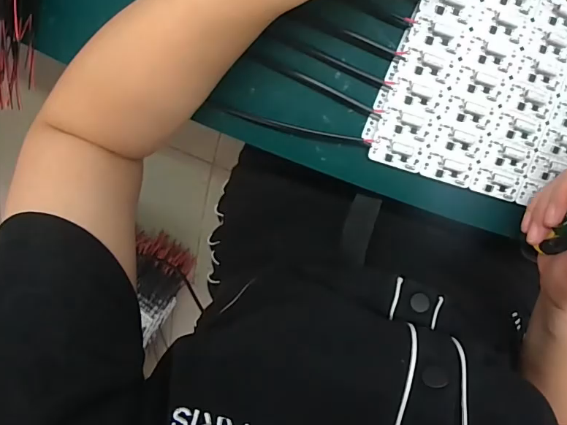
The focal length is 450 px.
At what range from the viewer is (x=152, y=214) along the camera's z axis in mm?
1420

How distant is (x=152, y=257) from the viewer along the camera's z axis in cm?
133.7

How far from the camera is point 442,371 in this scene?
217 mm

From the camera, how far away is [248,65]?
285 mm

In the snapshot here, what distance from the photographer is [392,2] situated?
0.798 ft

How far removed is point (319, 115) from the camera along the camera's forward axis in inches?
11.22

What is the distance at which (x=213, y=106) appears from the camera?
0.996 feet

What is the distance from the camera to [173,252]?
1.39 meters

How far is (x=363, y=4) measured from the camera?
250 mm
